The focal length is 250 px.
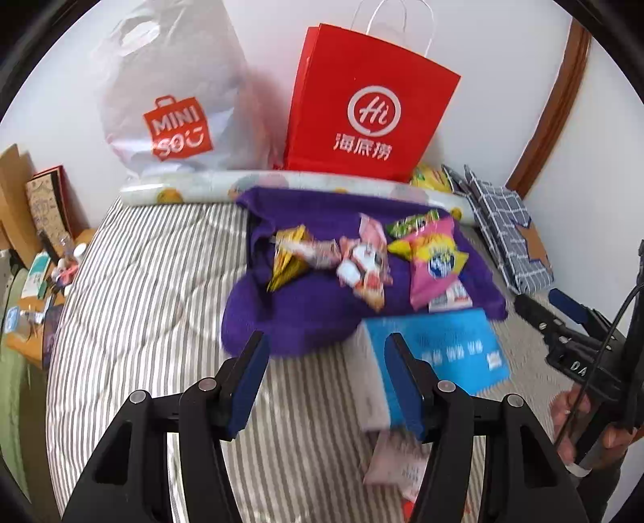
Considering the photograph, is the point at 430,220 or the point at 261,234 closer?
the point at 261,234

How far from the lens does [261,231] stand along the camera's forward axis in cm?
26.6

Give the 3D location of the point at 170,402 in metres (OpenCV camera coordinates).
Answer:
(-0.054, 0.044, 0.064)

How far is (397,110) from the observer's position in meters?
0.308

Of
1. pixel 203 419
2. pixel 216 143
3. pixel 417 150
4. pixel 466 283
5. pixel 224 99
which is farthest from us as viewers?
pixel 417 150

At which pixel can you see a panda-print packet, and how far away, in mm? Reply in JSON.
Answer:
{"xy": [362, 266], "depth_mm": 225}

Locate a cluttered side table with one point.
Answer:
(28, 345)

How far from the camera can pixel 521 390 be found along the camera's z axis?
23.6cm

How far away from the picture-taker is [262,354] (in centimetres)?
10.1

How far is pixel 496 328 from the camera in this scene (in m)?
0.300

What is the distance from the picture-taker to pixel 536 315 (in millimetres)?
137

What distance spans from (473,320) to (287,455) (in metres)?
0.211

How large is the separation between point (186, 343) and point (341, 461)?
172 mm

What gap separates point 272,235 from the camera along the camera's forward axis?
28.3 cm

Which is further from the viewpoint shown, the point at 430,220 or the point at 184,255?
the point at 430,220

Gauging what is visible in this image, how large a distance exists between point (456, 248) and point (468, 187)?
0.295m

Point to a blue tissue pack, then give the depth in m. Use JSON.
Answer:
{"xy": [439, 354], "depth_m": 0.181}

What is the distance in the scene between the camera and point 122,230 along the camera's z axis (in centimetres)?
25.2

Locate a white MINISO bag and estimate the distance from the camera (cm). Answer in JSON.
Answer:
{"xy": [173, 105], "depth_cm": 20.7}

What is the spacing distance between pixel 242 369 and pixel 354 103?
1.186ft

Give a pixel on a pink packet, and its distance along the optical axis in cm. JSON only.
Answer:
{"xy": [399, 467], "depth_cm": 14.9}

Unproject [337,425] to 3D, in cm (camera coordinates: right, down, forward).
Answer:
(0.9, 12.9, 18.3)

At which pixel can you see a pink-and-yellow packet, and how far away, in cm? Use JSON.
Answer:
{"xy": [435, 258], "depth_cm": 27.0}
